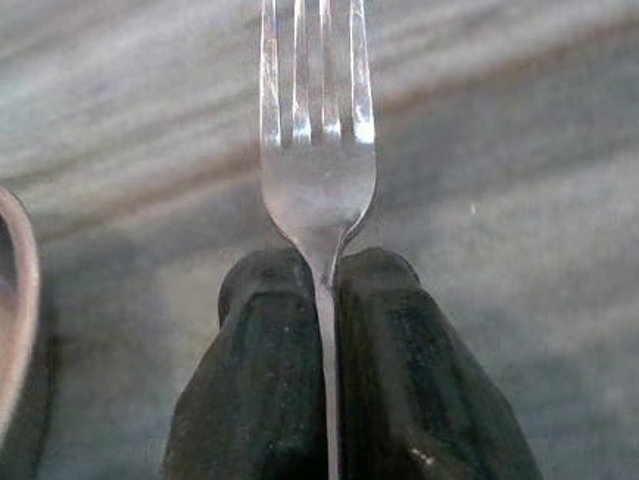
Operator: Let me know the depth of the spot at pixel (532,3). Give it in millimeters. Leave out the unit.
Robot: 156
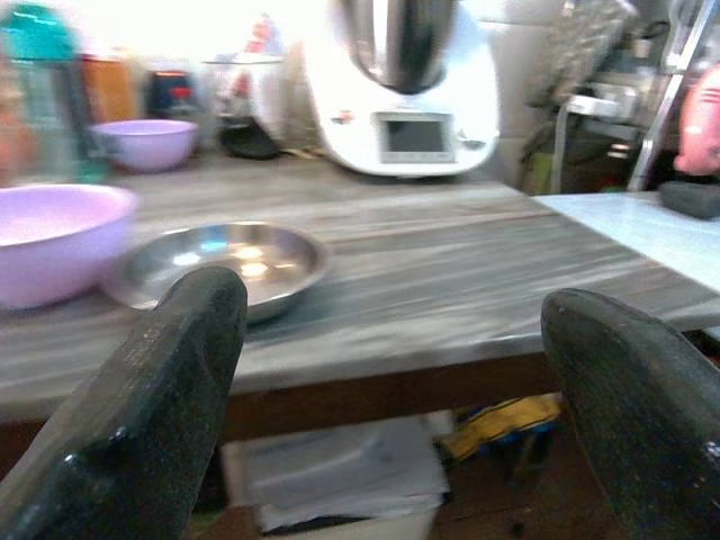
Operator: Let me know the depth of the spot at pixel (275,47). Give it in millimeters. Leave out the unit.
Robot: 822
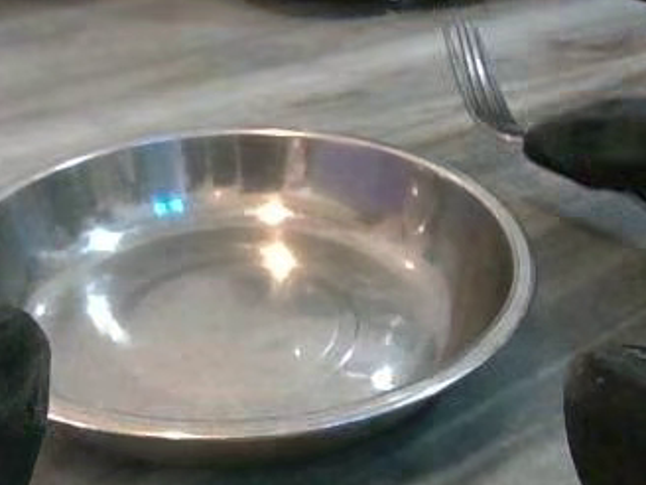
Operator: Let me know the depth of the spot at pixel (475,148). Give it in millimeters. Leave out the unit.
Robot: 349
